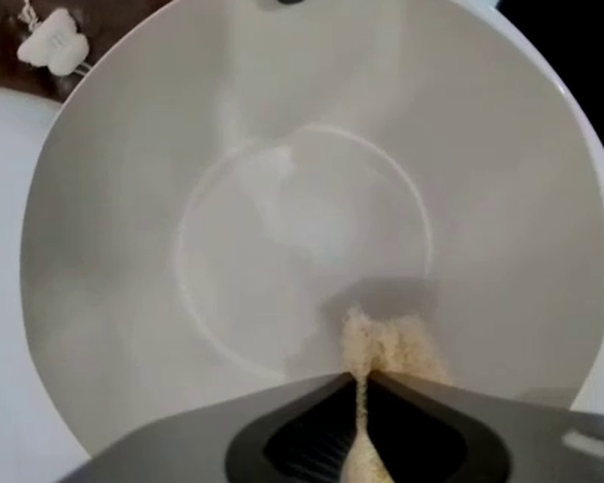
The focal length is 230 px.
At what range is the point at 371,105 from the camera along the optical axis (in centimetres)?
14.6

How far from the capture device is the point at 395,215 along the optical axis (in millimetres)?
149

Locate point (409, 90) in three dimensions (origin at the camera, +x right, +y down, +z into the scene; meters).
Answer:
(0.070, -0.110, 0.135)

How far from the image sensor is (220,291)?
16.1 centimetres

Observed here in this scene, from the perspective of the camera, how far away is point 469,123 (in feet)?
0.403

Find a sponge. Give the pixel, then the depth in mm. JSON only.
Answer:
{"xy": [389, 342], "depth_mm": 103}

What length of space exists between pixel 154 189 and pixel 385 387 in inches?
7.17

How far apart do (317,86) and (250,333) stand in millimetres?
181

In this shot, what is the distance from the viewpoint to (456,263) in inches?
5.22

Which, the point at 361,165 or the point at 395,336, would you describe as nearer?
the point at 395,336

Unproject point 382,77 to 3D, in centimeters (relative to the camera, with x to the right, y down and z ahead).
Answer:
(5.1, -11.9, 13.8)

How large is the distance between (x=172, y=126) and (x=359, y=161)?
5.19 inches

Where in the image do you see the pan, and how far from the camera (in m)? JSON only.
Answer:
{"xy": [245, 198], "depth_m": 0.159}

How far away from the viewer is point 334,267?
153 mm

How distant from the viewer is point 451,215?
13.7cm

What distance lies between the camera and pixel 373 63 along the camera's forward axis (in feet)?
0.447

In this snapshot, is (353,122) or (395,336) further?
(353,122)

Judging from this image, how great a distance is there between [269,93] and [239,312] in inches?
6.06
